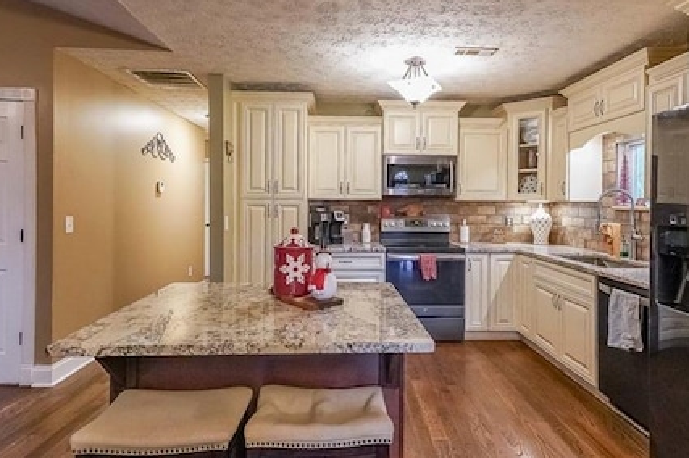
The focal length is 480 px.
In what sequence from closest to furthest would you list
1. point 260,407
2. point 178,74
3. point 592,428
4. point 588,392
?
point 260,407 → point 592,428 → point 588,392 → point 178,74

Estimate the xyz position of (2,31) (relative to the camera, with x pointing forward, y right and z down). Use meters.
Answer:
(3.44, -2.36, -1.37)

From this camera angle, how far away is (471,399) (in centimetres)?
319

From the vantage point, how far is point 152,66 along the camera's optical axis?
12.8ft

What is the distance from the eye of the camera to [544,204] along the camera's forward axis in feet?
16.3

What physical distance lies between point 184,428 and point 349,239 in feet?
12.5

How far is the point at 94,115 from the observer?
13.1 feet

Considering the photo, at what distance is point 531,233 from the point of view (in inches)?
198

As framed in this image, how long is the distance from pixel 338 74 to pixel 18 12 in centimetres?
231

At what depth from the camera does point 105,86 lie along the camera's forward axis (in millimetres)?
4153

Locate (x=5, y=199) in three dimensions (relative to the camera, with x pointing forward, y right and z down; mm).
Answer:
(3458, -2344, -210)

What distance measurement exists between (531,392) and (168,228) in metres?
4.28

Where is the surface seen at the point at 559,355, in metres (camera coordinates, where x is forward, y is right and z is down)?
(3.61, 1.63, 0.95)

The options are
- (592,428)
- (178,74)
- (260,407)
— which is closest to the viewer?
(260,407)

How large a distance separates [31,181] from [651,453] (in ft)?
13.3

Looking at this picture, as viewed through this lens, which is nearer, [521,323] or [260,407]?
[260,407]

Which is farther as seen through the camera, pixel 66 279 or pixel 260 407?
pixel 66 279

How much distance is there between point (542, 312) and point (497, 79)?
201cm

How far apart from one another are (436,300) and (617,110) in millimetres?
2157

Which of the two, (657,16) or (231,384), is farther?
(657,16)

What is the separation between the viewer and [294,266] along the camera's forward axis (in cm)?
202

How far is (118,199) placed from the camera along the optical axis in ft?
14.5

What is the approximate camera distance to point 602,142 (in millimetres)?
4074
